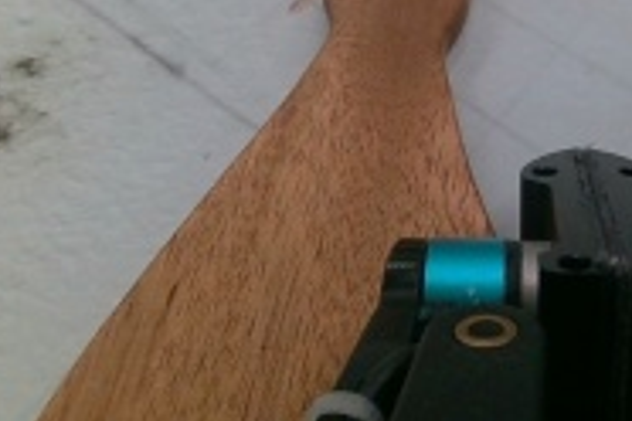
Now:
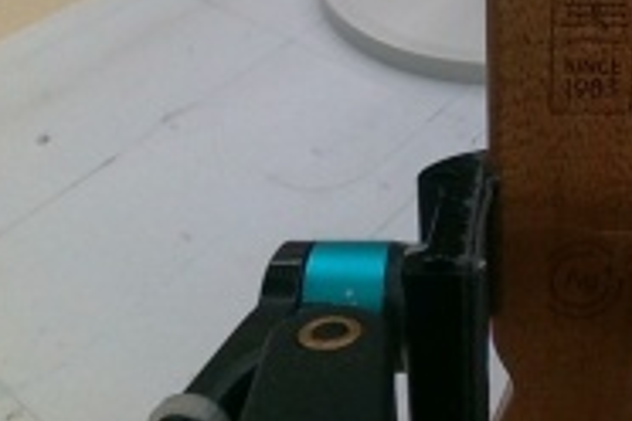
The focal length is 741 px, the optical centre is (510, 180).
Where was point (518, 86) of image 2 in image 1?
moved
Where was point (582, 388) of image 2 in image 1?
moved
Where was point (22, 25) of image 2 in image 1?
out of view
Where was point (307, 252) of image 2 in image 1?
on the gripper
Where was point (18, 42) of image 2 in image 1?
out of view
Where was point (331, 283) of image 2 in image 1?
on the gripper
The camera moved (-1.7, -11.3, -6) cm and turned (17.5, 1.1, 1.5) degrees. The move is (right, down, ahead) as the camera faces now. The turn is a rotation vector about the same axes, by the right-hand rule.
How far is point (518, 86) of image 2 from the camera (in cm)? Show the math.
In image 1: it moved, so can't triangulate
Estimated depth: about 8.8 cm
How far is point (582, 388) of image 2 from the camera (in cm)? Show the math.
In image 1: it moved, so can't triangulate
Estimated depth: about 9.8 cm
